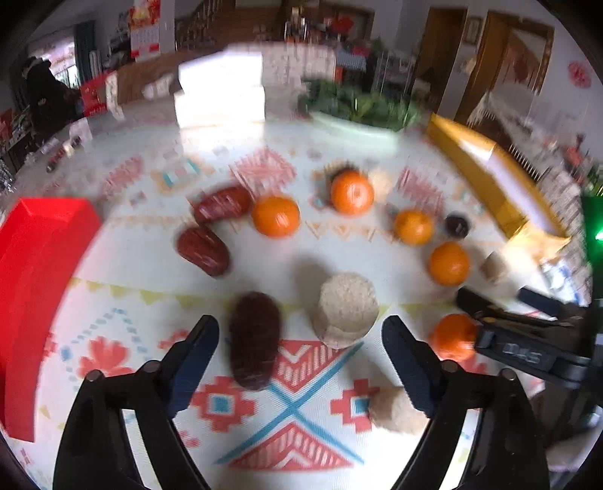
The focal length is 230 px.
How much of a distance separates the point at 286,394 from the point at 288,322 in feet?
0.144

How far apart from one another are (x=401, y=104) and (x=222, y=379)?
41.5 centimetres

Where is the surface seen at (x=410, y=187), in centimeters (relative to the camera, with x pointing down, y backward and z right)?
(-7.8, -24.3, 12.9)

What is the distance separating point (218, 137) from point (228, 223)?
6.72 inches

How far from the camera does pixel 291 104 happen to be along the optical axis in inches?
14.98

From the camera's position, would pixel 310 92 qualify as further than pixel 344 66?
No

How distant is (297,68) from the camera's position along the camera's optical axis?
0.627 meters

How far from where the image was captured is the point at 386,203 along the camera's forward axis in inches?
8.54

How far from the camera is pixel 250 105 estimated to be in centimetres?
29.2

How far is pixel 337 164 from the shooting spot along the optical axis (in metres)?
0.252

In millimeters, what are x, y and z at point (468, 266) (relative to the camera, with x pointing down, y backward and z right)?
(10, -147, 131)

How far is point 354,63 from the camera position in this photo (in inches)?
75.82

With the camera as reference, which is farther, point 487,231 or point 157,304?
point 487,231

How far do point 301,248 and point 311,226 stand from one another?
0.079ft

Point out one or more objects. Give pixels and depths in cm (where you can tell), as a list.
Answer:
- dark red date [254, 337]: 10.5 cm
- patterned table [377, 264]: 17.1 cm
- red box [42, 264]
- pale cut cylinder [345, 315]: 11.1 cm

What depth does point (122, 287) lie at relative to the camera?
0.134 metres

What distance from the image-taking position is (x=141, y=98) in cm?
56.4

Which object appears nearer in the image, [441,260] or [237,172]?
[441,260]
